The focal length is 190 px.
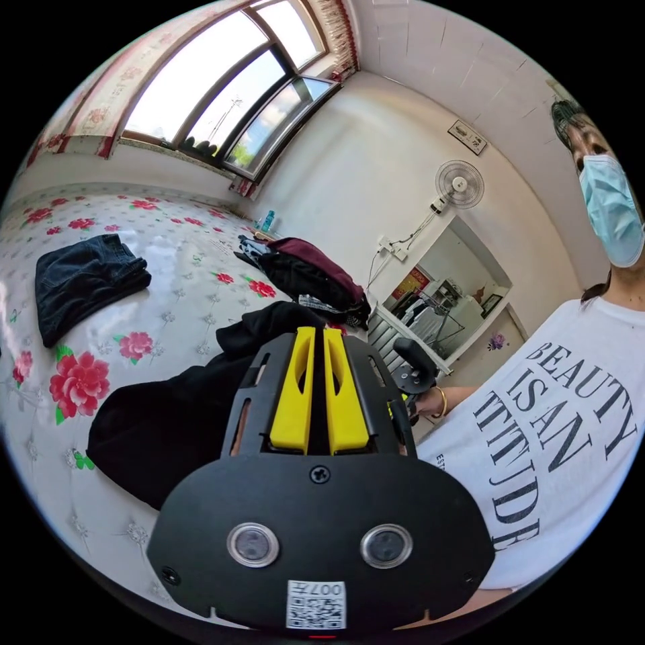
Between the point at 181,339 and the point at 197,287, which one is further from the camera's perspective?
the point at 197,287

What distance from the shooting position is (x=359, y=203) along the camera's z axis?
66.97 inches

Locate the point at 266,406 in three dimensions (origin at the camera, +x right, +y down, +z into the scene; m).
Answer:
(-0.023, 0.031, 0.070)

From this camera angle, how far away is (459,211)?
1.500 m

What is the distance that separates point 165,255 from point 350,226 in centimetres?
171.9

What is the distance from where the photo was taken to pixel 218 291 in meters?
0.610

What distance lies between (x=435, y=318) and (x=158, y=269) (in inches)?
144.32

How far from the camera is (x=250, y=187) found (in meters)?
1.710

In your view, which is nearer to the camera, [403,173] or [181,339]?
[181,339]

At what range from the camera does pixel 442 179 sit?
1339 millimetres

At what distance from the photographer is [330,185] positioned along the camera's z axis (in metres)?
1.677

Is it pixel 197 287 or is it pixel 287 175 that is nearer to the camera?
pixel 197 287

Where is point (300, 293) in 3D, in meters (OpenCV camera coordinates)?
(-0.121, -0.170, 0.934)

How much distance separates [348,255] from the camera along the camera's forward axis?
1.919m

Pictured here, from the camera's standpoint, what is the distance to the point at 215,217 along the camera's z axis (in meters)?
1.298

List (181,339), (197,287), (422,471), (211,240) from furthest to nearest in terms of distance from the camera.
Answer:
1. (211,240)
2. (197,287)
3. (181,339)
4. (422,471)

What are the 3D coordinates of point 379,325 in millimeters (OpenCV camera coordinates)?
(602, -27, 2044)

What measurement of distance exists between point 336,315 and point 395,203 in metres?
1.503

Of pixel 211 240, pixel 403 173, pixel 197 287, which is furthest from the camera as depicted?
pixel 403 173

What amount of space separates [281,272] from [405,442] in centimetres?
100.5

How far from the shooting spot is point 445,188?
53.54 inches

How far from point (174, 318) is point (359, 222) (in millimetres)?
1888

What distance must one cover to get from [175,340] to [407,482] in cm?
49.8
